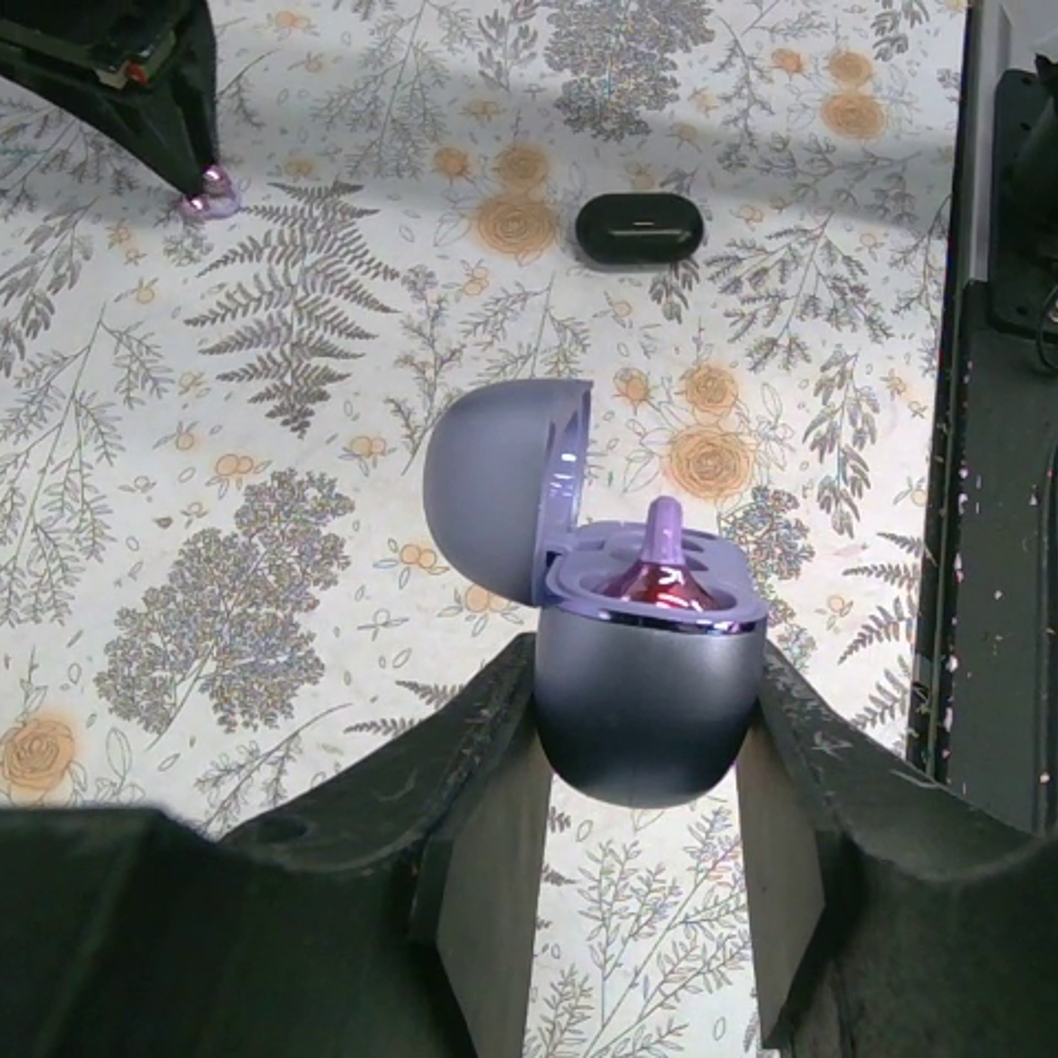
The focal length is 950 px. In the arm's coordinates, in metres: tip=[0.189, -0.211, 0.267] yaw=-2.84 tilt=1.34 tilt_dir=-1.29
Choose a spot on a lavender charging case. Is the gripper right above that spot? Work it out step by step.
Lavender charging case: pixel (649, 671)
Going straight down, the gripper lands at: (643, 658)
Offset right in the image ≈ -0.002 m
Offset up in the image ≈ -0.017 m
Image right, in the arm's axes = (cos(yaw), sin(yaw)) = (cos(-2.84), sin(-2.84)) = (-0.955, -0.297)
Image up, in the arm's axes = (-sin(yaw), cos(yaw)) = (0.297, -0.955)
Move = offset right * image right + offset up * image up = -0.002 * (-0.955, -0.297) + (-0.017) * (0.297, -0.955) = (-0.003, 0.017) m
New position = tip + move = (0.189, -0.211) + (-0.003, 0.017) = (0.186, -0.194) m
Length of the move = sqrt((-0.003)^2 + 0.017^2) = 0.017 m
Lined up (within 0.02 m)? 0.017 < 0.02, so yes
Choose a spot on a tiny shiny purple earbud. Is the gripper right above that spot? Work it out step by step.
Tiny shiny purple earbud: pixel (655, 583)
Going straight down, the gripper lands at: (643, 658)
Offset right in the image ≈ -0.002 m
Offset up in the image ≈ -0.007 m, after correcting for the viewing angle (in raw pixels, the point is above the landing spot)
Image right, in the arm's axes = (cos(yaw), sin(yaw)) = (cos(-2.84), sin(-2.84)) = (-0.955, -0.297)
Image up, in the arm's axes = (-sin(yaw), cos(yaw)) = (0.297, -0.955)
Move = offset right * image right + offset up * image up = -0.002 * (-0.955, -0.297) + (-0.007) * (0.297, -0.955) = (0.000, 0.007) m
New position = tip + move = (0.189, -0.211) + (0.000, 0.007) = (0.189, -0.204) m
Length of the move = sqrt(0.000^2 + 0.007^2) = 0.007 m
Lined up (within 0.02 m)? 0.007 < 0.02, so yes
